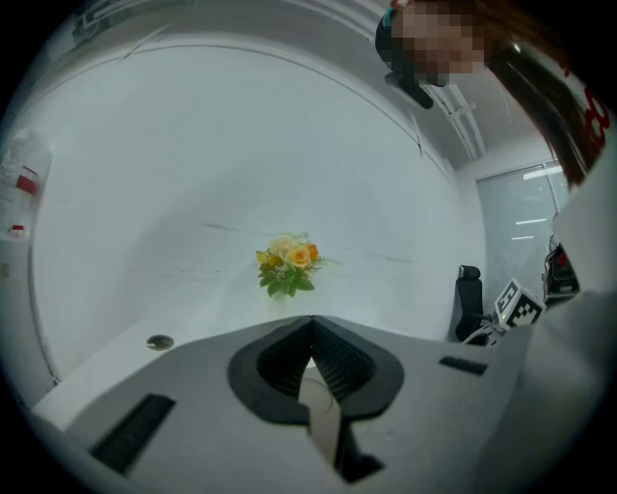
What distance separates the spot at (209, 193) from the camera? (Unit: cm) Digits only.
36.1

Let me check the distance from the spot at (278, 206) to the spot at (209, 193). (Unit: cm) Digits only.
21.0

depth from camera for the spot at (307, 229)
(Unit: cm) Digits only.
47.8

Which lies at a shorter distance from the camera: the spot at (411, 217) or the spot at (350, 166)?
spot at (350, 166)

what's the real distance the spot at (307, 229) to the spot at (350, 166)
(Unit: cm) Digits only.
35.8

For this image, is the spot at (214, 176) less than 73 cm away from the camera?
yes

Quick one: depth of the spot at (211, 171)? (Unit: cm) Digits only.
36.2

